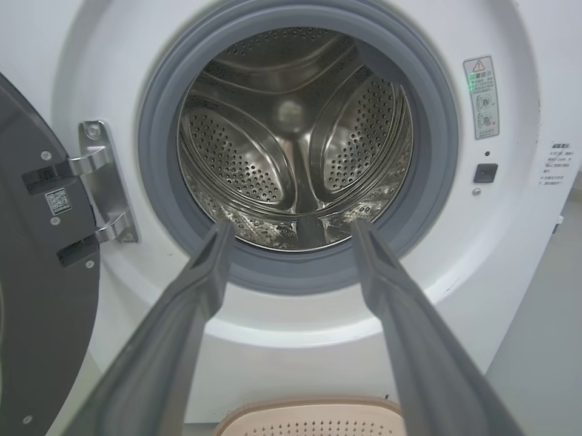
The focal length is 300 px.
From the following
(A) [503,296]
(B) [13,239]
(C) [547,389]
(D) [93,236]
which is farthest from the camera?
(C) [547,389]

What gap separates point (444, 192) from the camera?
0.337 m

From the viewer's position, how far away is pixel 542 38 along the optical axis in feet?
0.799

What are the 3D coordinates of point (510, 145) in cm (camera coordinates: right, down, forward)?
(23.6, -7.8, 30.9)

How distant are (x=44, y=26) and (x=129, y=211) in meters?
0.186

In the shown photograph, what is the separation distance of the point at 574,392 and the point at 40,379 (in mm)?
883

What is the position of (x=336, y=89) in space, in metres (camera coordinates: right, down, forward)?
(0.098, -0.285, 0.649)

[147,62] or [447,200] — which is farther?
[447,200]

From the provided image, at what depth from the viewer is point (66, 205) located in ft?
0.893

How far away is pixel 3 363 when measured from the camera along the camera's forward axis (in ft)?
0.811

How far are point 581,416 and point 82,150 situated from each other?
0.912 m

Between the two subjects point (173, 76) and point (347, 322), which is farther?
point (347, 322)

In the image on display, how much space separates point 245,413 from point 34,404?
25.6 cm

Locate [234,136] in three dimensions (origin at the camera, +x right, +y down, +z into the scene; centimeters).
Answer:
(-13.3, -19.1, 69.8)

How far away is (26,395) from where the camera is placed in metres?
0.273

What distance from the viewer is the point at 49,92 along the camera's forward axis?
10.40 inches

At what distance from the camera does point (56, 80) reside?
0.855ft

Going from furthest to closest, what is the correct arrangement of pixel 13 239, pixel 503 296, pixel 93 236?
1. pixel 503 296
2. pixel 93 236
3. pixel 13 239

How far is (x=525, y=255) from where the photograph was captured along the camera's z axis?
360mm

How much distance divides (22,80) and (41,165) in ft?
0.281

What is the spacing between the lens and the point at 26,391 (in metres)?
0.272

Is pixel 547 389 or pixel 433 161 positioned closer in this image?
pixel 433 161

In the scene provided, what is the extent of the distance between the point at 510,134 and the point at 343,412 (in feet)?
1.432
